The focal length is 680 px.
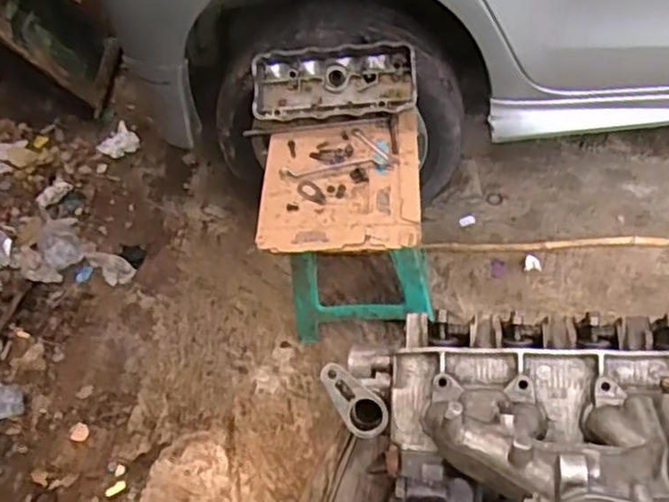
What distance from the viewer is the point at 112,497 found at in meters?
1.391

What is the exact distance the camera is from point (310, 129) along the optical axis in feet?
4.370

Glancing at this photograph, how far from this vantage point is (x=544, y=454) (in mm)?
513

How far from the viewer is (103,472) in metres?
1.419

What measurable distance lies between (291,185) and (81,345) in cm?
69.0

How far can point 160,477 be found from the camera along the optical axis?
1412mm

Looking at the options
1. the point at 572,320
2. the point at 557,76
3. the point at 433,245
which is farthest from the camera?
the point at 433,245

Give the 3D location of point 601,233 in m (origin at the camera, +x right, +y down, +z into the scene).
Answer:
(0.658, -0.043, 1.642)

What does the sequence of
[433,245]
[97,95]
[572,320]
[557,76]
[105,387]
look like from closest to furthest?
[572,320] < [557,76] < [105,387] < [433,245] < [97,95]

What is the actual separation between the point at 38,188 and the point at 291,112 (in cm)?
84.9

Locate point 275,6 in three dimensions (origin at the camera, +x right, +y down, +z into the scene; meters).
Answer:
(-0.139, -0.579, 1.620)

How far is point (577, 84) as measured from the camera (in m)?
1.345

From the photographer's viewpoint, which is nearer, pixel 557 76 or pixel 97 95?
pixel 557 76

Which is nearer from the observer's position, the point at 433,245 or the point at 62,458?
the point at 62,458

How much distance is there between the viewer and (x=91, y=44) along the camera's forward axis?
2.053 meters

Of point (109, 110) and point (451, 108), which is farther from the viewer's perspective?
point (109, 110)

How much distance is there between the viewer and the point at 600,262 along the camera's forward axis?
5.265 ft

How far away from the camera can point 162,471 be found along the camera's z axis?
1.419 metres

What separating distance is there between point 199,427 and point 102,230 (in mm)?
601

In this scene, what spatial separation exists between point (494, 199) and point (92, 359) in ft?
3.443

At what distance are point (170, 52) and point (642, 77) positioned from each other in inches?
37.27

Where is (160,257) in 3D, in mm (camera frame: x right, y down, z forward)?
(-435, 17, 1730)

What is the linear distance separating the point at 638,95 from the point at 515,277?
1.603 feet
